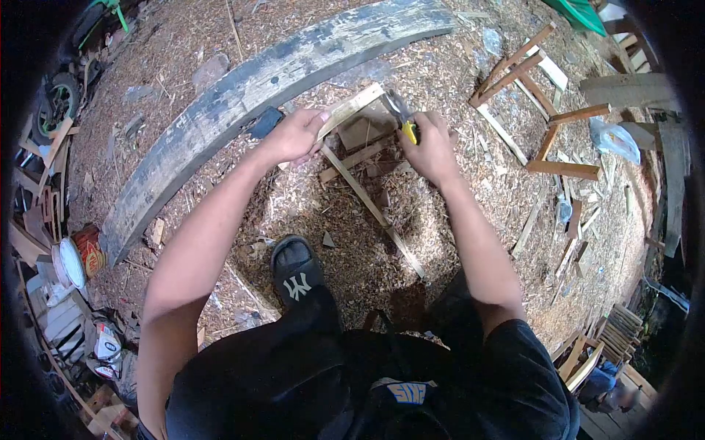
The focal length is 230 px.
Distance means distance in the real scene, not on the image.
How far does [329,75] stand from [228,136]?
0.244m

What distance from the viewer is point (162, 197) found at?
389 mm

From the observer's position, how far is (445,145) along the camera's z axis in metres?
0.331

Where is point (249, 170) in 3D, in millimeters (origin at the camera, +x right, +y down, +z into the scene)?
(-138, -73, 262)

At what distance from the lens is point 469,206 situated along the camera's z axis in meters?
0.315

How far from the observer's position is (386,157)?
17.13 inches

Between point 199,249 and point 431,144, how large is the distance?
35.9cm

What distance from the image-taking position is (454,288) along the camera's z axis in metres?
0.525

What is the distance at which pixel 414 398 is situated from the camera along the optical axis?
0.201 m

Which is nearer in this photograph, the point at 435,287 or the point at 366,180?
the point at 366,180

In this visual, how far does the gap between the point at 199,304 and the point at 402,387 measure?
0.260 m

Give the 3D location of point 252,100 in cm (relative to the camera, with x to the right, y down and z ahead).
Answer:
(-19.1, -23.4, 33.6)

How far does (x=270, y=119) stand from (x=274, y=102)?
1.41 inches

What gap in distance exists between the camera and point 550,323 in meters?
0.637

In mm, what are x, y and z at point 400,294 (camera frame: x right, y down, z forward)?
(105, 160, 512)

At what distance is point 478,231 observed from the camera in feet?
0.998

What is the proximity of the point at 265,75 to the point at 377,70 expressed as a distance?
23.8 cm

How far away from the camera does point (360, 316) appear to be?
52.2cm

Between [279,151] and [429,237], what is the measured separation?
0.357 m
